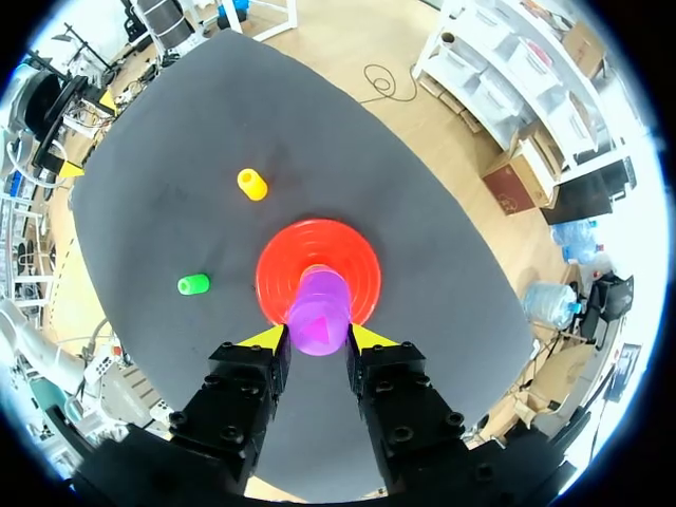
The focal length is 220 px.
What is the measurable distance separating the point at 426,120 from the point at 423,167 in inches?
43.99

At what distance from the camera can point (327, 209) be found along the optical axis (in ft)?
1.055

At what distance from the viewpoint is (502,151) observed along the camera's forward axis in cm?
110.3

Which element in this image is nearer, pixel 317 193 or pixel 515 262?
pixel 317 193

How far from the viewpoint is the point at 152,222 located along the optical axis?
320 mm

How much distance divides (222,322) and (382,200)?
12.32 inches

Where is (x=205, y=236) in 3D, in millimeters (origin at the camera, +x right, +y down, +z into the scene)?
(-191, -17, 319)

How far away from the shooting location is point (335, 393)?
1.009 ft

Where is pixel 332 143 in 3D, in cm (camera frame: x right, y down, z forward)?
(1.0, -16.4, 32.7)

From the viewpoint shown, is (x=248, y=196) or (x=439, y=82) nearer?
(x=248, y=196)

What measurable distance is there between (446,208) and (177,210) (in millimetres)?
450

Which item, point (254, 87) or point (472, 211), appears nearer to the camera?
point (254, 87)

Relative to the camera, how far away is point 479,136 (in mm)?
1107

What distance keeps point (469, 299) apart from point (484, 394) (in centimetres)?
24.6

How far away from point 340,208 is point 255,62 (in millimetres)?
376

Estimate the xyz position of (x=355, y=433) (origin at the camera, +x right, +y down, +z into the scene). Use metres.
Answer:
(0.055, 0.346, 0.303)

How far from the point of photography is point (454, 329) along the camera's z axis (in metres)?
0.313

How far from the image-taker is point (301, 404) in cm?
30.6

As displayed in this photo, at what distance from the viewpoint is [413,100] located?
1124 mm

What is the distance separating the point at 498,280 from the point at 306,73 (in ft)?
1.739

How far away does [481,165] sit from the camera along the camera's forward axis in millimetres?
1101
